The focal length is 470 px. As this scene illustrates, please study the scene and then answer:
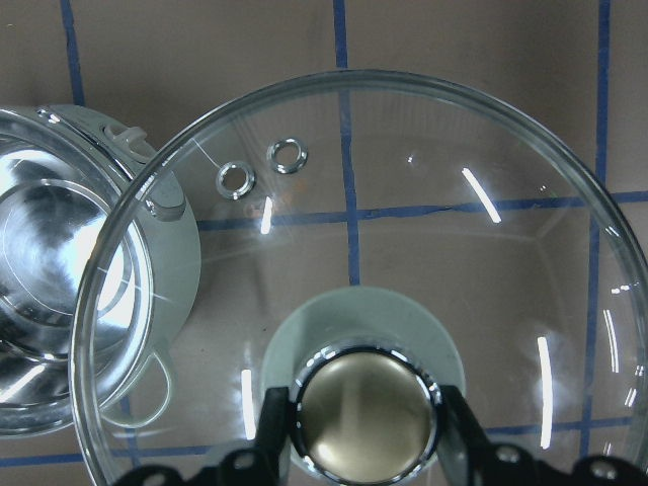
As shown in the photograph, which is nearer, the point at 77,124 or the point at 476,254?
the point at 77,124

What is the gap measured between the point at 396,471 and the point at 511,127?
0.454ft

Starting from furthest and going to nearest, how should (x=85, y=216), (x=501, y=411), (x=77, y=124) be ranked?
(x=501, y=411) > (x=85, y=216) > (x=77, y=124)

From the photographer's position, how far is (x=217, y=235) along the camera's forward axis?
439mm

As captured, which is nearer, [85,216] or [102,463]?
[102,463]

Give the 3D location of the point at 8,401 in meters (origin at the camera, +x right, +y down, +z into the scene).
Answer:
(-0.246, 0.124, 0.356)

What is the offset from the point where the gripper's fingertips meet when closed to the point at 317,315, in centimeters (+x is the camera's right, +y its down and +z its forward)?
(-1.5, -3.4, 0.3)

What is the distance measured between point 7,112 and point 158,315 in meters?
0.17

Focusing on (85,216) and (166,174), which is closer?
(166,174)

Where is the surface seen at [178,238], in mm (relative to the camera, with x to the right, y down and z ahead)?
(-122, -1, 379)

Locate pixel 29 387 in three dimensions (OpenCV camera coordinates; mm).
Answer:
(-237, 117, 368)

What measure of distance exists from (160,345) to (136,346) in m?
0.02

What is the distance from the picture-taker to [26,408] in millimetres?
349

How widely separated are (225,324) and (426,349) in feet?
1.11

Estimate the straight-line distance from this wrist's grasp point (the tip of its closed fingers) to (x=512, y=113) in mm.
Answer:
131

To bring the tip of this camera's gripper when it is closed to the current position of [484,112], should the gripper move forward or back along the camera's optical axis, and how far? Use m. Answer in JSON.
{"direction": "forward", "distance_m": 0.033}

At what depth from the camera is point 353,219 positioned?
442 mm

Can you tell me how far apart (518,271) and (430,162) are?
0.462ft

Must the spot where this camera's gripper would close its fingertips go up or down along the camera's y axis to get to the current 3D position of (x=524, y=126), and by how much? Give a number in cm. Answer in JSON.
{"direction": "up", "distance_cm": 10.6}

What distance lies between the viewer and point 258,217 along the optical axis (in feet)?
1.43

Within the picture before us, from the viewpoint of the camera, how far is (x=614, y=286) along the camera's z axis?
448mm

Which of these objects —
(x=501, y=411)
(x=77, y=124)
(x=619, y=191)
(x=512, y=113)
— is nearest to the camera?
(x=512, y=113)

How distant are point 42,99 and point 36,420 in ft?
0.91

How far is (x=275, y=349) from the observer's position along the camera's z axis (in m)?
0.16

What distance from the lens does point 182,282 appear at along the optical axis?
0.39 metres

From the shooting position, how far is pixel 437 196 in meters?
0.43

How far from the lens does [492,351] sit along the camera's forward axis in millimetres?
469
